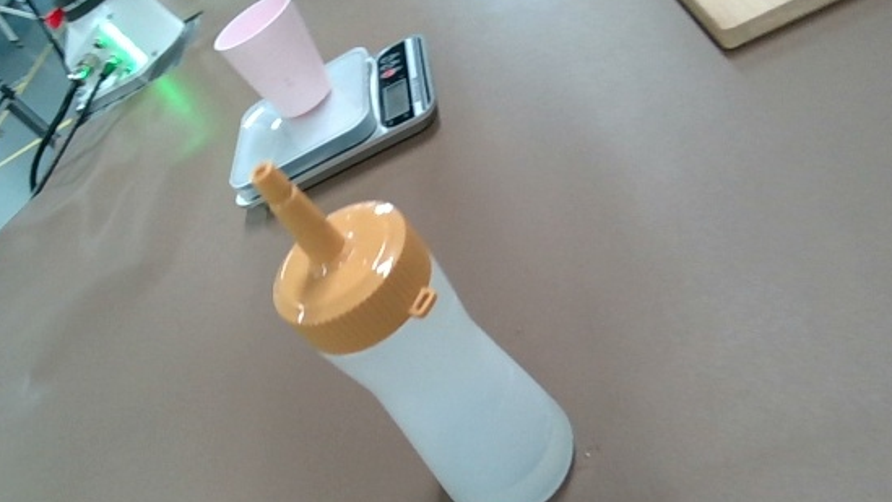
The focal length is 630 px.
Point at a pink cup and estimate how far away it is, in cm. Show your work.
Location: (273, 56)
Edges: (242, 11), (324, 97)
Apparent span = sqrt((324 - 242)**2 + (97 - 11)**2) = 119 px
True span ~ 10.3 cm
Depth = focal length * true span / apparent span = 630 * 10.3 / 119 = 54.5 cm
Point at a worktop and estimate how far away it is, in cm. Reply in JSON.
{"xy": [748, 249], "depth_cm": 32.4}
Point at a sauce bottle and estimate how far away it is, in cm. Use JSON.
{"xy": [426, 359], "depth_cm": 21.5}
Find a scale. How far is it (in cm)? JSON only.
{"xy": [376, 109], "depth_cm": 54.7}
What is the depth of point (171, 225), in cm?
65.8
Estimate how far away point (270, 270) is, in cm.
52.1
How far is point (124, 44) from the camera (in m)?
1.00
